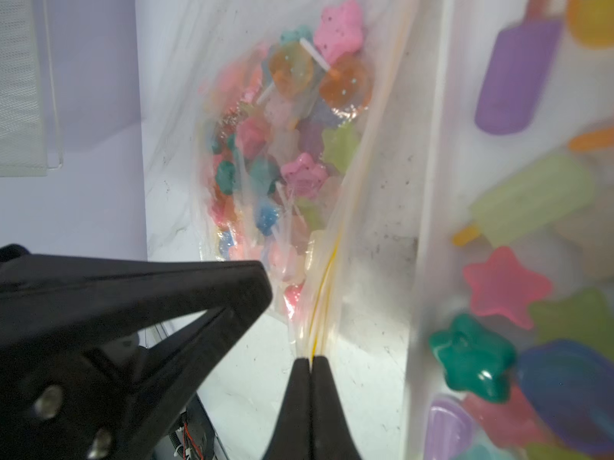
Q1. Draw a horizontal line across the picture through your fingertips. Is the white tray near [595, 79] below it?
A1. No.

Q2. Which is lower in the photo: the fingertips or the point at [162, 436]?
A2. The point at [162, 436] is lower in the photo.

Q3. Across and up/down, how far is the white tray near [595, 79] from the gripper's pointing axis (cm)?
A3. You'd move 7.0cm right and 8.9cm up.

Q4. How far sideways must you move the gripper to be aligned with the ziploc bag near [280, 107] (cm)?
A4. Estimate: 1.6cm left.

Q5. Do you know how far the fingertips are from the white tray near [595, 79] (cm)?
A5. About 11.4cm from the white tray near [595, 79].

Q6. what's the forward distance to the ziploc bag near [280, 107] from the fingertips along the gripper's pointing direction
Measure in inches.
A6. 3.7in or so.

